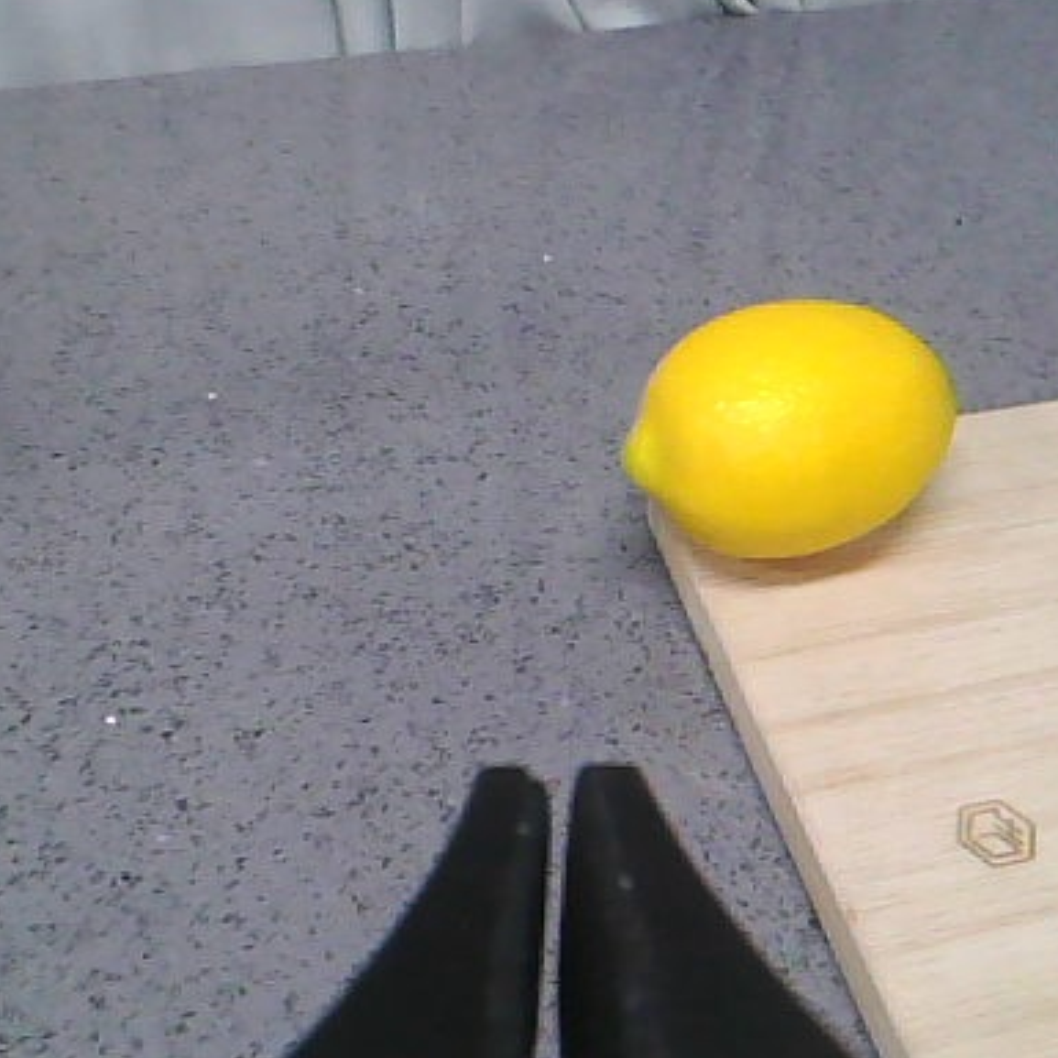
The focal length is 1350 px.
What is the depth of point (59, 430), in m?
0.433
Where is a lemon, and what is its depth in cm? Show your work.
Position in the image: (795, 421)
Endpoints: (685, 531), (895, 321)
Span in the image = √((895 − 685)² + (531 − 321)²) = 297 px
True span ≈ 7.6 cm
Distance = focal length × true span ÷ span in the image = 1350 × 7.6 ÷ 297 = 34.5 cm
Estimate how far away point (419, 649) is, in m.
0.363
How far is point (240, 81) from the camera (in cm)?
61.9
